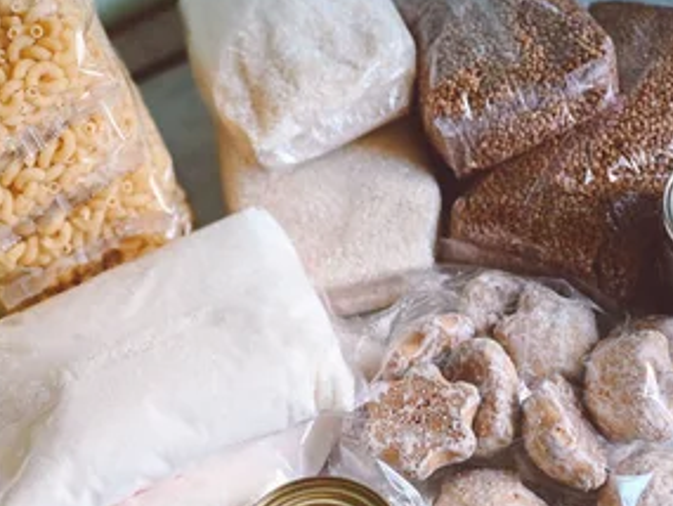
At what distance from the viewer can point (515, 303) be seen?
1092 millimetres

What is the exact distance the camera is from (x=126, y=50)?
4.43ft

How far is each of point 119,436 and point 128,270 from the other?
15 centimetres

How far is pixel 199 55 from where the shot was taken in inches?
46.9

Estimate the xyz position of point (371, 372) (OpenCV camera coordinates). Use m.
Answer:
(0.03, 0.09, 1.07)

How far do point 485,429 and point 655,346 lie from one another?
0.14 meters

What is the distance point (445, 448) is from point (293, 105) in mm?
310

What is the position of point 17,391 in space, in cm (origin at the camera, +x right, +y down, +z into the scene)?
(-23, 10, 100)

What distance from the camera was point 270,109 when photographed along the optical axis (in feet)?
3.68

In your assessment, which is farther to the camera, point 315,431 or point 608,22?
point 608,22

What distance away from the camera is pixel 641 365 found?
1.00m

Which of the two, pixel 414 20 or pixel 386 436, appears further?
pixel 414 20

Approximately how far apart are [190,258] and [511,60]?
31cm

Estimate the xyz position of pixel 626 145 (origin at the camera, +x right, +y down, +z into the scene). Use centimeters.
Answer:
(23, -8, 112)

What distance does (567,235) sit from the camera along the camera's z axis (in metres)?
1.10

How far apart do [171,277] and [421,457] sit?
0.75 ft

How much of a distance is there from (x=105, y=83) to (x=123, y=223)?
0.12 m

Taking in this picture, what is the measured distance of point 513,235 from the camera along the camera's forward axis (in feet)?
3.66

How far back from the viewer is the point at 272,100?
112 centimetres

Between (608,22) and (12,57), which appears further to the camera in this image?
(608,22)

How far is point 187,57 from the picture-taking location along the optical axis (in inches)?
53.4
